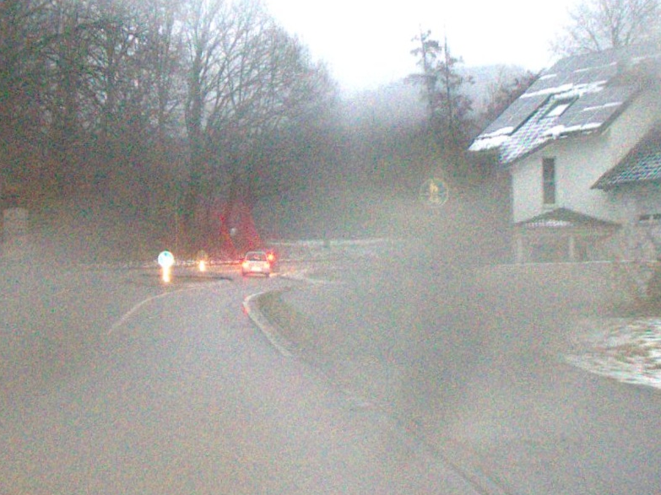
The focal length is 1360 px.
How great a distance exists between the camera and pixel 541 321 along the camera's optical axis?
84.3 feet

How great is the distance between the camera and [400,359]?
19.4 meters

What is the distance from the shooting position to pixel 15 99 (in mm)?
52660

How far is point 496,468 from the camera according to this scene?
388 inches

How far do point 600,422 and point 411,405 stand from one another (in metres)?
2.16

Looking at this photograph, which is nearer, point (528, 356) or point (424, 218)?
point (528, 356)

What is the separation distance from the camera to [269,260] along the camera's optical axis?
258 ft

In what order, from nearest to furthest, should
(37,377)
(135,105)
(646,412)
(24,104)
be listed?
(646,412) < (37,377) < (24,104) < (135,105)

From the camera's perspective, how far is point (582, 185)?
200ft

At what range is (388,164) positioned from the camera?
2967 cm

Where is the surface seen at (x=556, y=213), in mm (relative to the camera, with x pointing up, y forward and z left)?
(1447, 61874, -9979)

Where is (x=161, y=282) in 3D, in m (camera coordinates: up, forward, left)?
(-1.35, 54.35, 6.78)

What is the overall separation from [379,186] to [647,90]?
3477 cm

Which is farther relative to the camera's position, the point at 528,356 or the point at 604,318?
the point at 604,318

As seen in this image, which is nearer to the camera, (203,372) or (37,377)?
(37,377)

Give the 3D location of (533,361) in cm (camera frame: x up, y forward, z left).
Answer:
(-148, 1889, -273)

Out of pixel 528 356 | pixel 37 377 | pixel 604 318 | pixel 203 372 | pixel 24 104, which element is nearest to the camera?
pixel 37 377

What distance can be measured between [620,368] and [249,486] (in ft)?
31.7

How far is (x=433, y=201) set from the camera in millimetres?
29721

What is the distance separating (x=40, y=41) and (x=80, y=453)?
52680 millimetres

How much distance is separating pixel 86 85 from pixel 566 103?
22472 mm

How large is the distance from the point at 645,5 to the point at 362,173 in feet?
22.3

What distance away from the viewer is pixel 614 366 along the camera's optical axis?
58.0 feet
